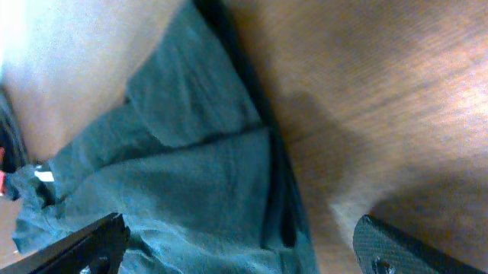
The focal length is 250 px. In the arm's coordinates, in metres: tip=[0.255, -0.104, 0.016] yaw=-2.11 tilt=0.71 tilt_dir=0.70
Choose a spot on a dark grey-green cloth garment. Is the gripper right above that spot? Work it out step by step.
Dark grey-green cloth garment: pixel (166, 164)
Spot straight below the gripper: (268, 208)
Error right in the picture ≈ -0.067 m
Error up in the picture ≈ 0.007 m
Picture right, in the arm's axes = (cos(yaw), sin(yaw)) = (cos(-2.11), sin(-2.11)) = (-0.513, -0.858)
Picture up, in the arm's axes = (-sin(yaw), cos(yaw)) = (0.858, -0.513)
Move = error right × picture right + error up × picture up = -0.067 × (-0.513, -0.858) + 0.007 × (0.858, -0.513) = (0.040, 0.054) m
Target = tip + move = (0.255, -0.104) + (0.040, 0.054) = (0.295, -0.050) m
Distance to move = √(0.040² + 0.054²) = 0.067 m
Lined up (within 0.02 m)? 0.067 ≥ 0.02, so no
